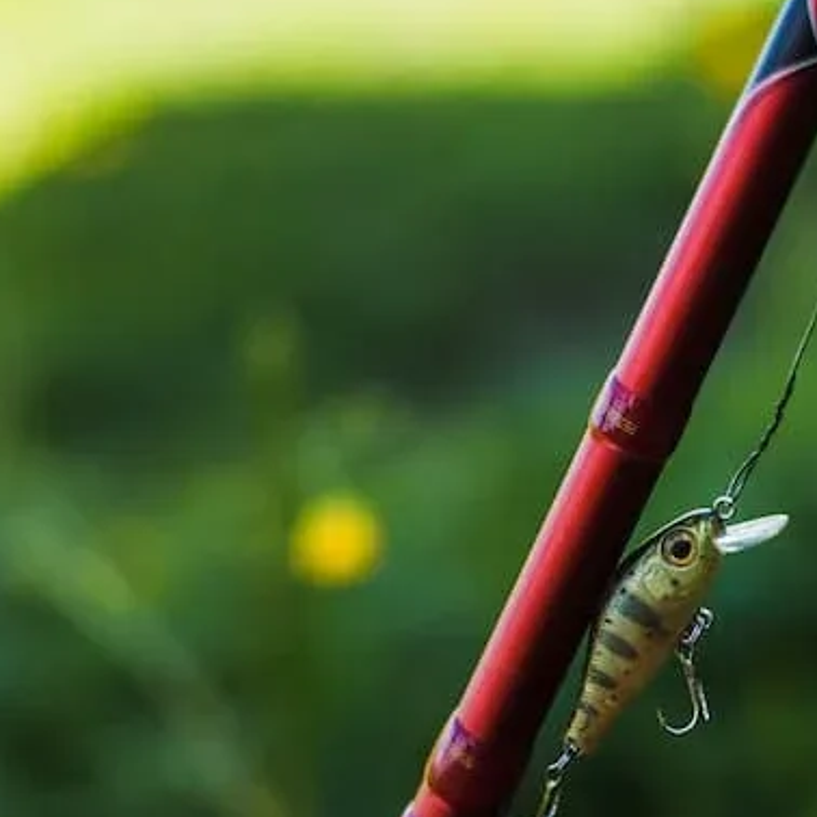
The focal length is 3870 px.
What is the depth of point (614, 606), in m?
0.525
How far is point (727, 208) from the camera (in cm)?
50.5
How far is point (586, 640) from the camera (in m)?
0.534
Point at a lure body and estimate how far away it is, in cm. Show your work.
Position in the image: (655, 614)
Endpoints: (565, 742), (722, 519)
Span in pixels = √((722 - 565)² + (742 - 519)²) = 273 px
True span ≈ 3.7 cm
Depth = focal length · true span / span in pixels = 3870 · 3.7 / 273 = 52.5 cm
